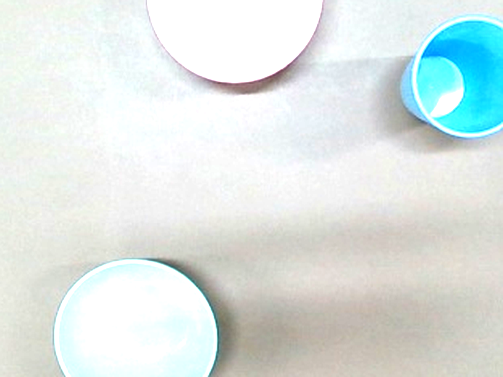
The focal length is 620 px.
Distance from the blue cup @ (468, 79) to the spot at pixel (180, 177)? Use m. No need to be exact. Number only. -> 0.26
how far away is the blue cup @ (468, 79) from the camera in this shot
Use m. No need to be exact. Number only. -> 0.52
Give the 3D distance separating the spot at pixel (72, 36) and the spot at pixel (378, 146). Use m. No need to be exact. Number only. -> 0.28
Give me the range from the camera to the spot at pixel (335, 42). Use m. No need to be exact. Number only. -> 0.54
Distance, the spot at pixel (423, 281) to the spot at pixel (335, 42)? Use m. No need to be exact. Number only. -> 0.22
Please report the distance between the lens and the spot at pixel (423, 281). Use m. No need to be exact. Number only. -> 0.55
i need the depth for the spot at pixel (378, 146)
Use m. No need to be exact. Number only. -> 0.54
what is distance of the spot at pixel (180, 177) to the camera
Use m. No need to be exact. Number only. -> 0.55
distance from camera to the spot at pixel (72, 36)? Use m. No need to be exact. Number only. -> 0.54
